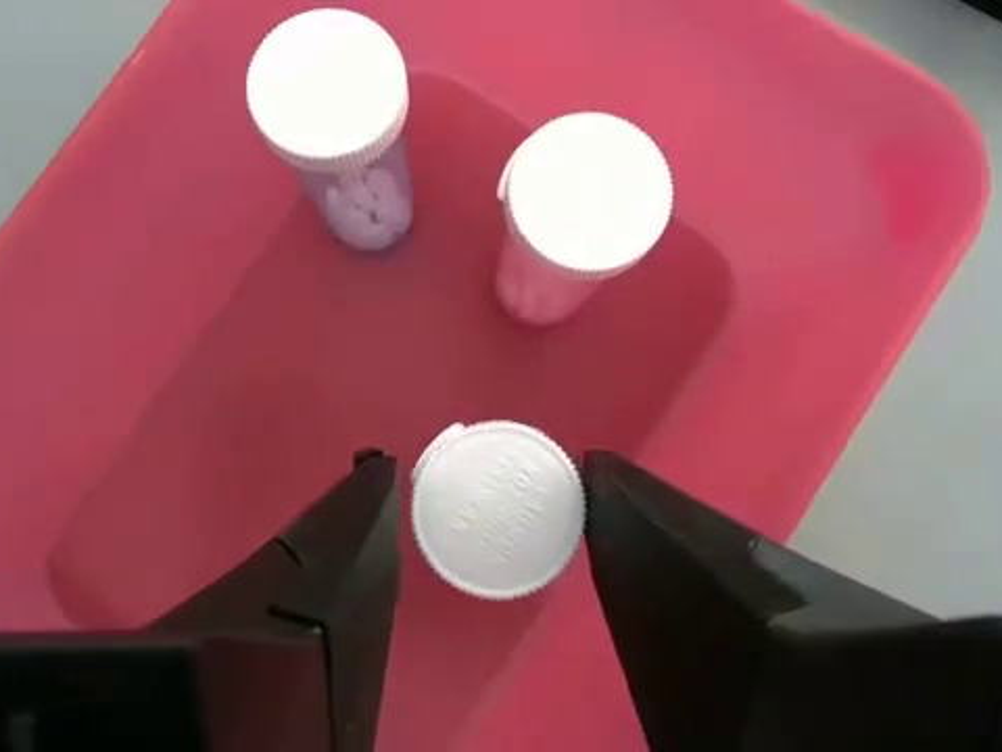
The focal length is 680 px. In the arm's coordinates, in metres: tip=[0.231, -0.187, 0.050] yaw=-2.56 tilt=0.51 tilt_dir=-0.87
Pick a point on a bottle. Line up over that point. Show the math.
Bottle: at (495, 512)
Spot straight below the gripper: (510, 494)
Offset right in the picture: about -0.002 m
Offset up in the picture: about -0.002 m
Picture right, in the arm's axes = (cos(yaw), sin(yaw)) = (cos(-2.56), sin(-2.56)) = (-0.836, -0.549)
Picture up, in the arm's axes = (-sin(yaw), cos(yaw)) = (0.549, -0.836)
Move = offset right * picture right + offset up * picture up = -0.002 * (-0.836, -0.549) + (-0.002) * (0.549, -0.836) = (0.001, 0.003) m
New position = tip + move = (0.231, -0.187) + (0.001, 0.003) = (0.232, -0.184) m
Length of the move = sqrt(0.001^2 + 0.003^2) = 0.003 m
Lined up before the move (within 0.02 m)? 0.003 < 0.02, so yes
